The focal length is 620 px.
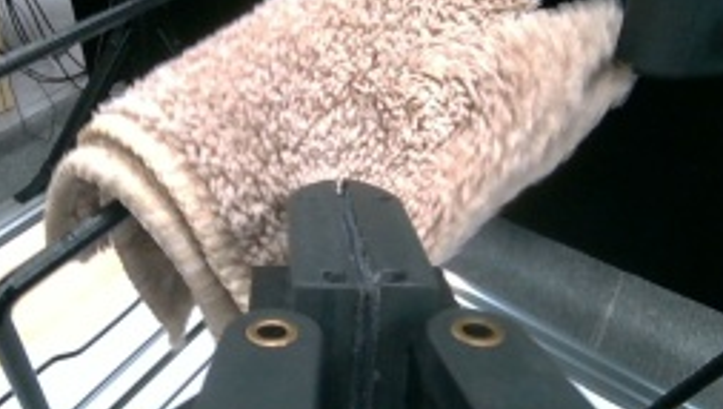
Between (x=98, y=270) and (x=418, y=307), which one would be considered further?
(x=98, y=270)

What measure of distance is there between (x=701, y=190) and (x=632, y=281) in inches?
13.81

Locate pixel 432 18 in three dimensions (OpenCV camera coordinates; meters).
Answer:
(0.016, -0.043, 0.148)

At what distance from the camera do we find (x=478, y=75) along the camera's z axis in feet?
0.461

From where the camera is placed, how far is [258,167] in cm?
10.1

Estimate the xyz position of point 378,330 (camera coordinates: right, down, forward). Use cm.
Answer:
(0.2, 1.6, 8.0)

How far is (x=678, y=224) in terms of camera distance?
1142 mm

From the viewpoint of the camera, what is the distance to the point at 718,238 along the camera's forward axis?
111.8 cm

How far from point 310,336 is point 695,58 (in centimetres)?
10.9

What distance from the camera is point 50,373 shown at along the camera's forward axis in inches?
13.72

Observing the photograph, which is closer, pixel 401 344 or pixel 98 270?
pixel 401 344

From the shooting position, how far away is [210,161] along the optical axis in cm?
9.7

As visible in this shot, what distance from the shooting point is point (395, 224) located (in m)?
0.095

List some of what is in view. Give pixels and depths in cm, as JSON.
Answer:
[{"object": "towel", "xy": [341, 81], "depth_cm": 12.4}]

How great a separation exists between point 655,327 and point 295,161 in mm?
1353

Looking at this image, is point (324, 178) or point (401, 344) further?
point (324, 178)

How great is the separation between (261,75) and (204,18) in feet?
4.166

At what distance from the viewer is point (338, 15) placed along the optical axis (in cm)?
13.4
